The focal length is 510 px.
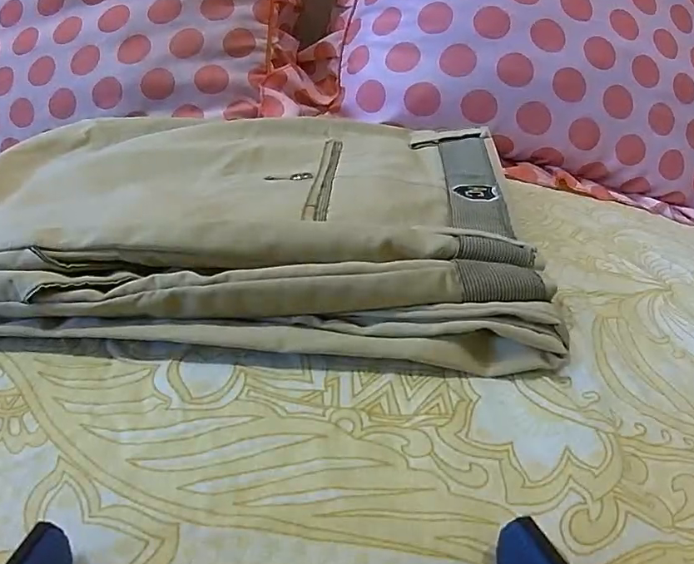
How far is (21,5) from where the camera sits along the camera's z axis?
14.07 inches

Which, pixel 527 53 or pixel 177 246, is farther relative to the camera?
pixel 527 53

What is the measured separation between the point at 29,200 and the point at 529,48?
0.366 meters

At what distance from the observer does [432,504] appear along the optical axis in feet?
0.396

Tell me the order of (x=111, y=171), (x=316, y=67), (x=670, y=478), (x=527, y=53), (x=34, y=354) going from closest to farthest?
(x=670, y=478) < (x=34, y=354) < (x=111, y=171) < (x=527, y=53) < (x=316, y=67)

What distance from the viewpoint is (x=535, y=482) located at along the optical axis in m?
0.128

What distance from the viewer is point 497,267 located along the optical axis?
18.4 centimetres

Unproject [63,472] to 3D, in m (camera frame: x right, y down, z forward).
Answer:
(-0.079, 0.050, 0.118)

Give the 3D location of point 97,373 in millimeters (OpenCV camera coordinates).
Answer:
(-84, 29, 156)

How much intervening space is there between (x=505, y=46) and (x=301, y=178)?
0.219 metres

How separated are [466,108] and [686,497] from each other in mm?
331

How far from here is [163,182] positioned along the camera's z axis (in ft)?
0.880

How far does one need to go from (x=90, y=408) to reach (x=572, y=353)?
17.1 centimetres

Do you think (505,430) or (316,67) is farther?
(316,67)

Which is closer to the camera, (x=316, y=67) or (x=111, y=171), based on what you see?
(x=111, y=171)

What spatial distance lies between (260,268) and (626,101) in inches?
13.76

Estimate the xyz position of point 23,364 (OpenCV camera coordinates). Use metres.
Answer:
(-0.117, 0.025, 0.157)

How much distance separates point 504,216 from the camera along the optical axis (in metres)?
0.240

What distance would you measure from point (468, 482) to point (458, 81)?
33.4 cm

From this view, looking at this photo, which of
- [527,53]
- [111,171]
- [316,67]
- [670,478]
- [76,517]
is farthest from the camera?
[316,67]

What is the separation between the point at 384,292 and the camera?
0.173 meters

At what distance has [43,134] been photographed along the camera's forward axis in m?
0.327

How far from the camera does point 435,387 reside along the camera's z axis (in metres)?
0.161
